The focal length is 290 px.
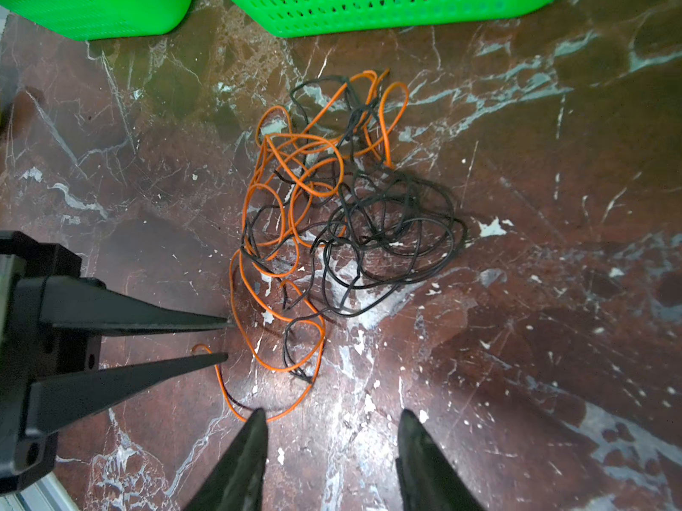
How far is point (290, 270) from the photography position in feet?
0.618

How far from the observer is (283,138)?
0.204 m

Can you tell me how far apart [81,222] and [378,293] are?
1.029ft

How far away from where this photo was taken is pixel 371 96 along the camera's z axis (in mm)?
172

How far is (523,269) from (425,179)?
0.217 feet

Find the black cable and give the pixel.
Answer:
(386, 222)

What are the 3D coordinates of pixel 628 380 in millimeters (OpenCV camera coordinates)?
(121, 49, 127)

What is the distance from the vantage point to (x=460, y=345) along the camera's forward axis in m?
0.150

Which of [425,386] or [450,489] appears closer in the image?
[450,489]

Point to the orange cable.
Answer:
[240,274]

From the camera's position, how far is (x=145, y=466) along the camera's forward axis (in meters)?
0.217

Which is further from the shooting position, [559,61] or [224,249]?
[224,249]

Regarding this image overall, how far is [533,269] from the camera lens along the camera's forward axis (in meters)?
0.143

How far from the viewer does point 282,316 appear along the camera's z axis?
0.620 feet

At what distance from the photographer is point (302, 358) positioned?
18.1 cm

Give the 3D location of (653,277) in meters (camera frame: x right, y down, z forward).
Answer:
(0.132, 0.009, 0.128)

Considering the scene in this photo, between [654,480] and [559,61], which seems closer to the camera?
[654,480]

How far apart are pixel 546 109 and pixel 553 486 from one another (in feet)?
0.542

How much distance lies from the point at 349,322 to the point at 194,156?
0.182 meters
